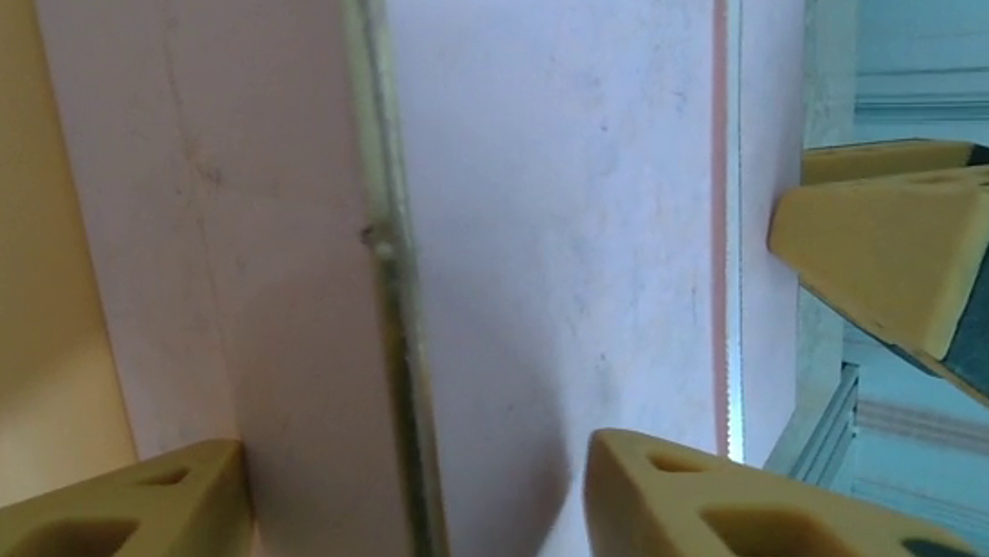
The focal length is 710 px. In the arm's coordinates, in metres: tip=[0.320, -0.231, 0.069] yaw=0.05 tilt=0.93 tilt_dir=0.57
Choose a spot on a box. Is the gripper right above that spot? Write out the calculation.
Box: at (559, 139)
Where the gripper would land: (413, 462)
Error right in the picture ≈ 0.006 m
Error up in the picture ≈ 0.044 m
Picture right, in the arm's axes = (cos(yaw), sin(yaw)) = (cos(0.05), sin(0.05)) = (0.999, 0.050)
Picture up, in the arm's axes = (-sin(yaw), cos(yaw)) = (-0.050, 0.999)
Move = error right × picture right + error up × picture up = 0.006 × (0.999, 0.050) + 0.044 × (-0.050, 0.999) = (0.004, 0.044) m
New position = tip + move = (0.320, -0.231) + (0.004, 0.044) = (0.324, -0.187) m
Distance to move = √(0.004² + 0.044²) = 0.044 m
Lined up (within 0.02 m)? 0.044 ≥ 0.02, so no
